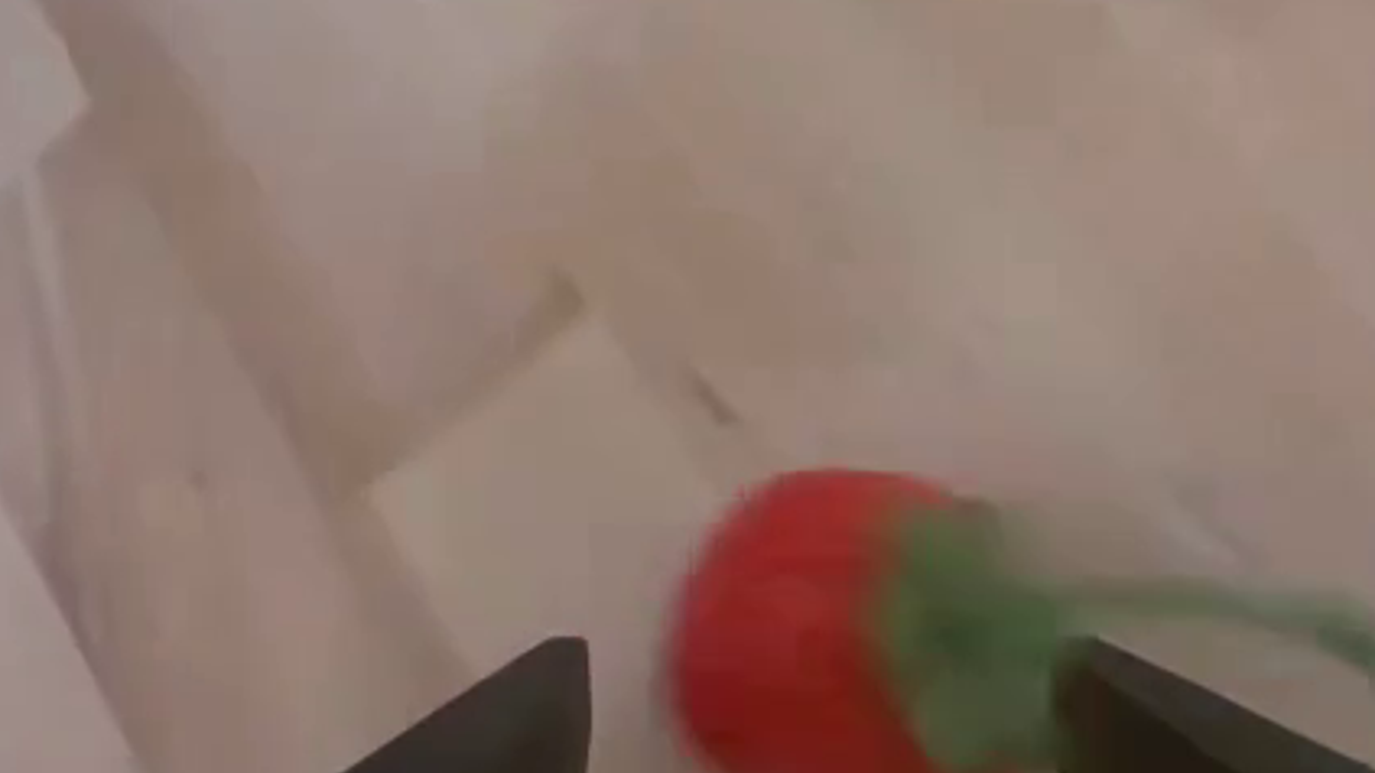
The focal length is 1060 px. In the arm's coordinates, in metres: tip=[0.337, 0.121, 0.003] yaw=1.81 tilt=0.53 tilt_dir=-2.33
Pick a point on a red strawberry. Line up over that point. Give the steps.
Red strawberry: at (869, 634)
Where the gripper would land: (838, 669)
Offset right in the picture ≈ 0.003 m
Offset up in the picture ≈ 0.003 m
Picture right, in the arm's axes = (cos(yaw), sin(yaw)) = (cos(1.81), sin(1.81)) = (-0.237, 0.972)
Picture up, in the arm's axes = (-sin(yaw), cos(yaw)) = (-0.972, -0.237)
Move = offset right * picture right + offset up * picture up = 0.003 * (-0.237, 0.972) + 0.003 * (-0.972, -0.237) = (-0.004, 0.002) m
New position = tip + move = (0.337, 0.121) + (-0.004, 0.002) = (0.333, 0.123) m
Distance to move = sqrt((-0.004)^2 + 0.002^2) = 0.004 m
Already lined up (within 0.02 m)? 0.004 < 0.02, so yes
